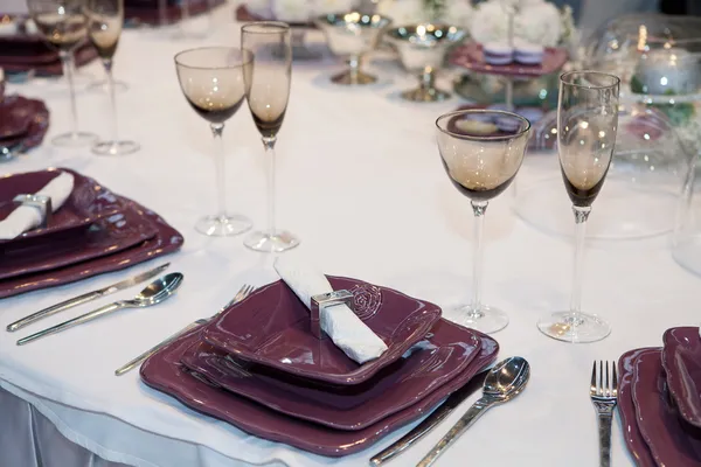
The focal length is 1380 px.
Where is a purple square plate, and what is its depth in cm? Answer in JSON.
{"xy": [273, 420], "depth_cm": 116.9}
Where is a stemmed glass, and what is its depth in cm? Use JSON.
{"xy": [584, 181], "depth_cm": 129.3}
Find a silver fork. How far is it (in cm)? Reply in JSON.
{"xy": [186, 329], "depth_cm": 130.9}
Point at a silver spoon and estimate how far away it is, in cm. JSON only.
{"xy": [137, 301], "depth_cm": 138.0}
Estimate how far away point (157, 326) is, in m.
1.34
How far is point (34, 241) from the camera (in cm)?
144.5
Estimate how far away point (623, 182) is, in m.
1.70
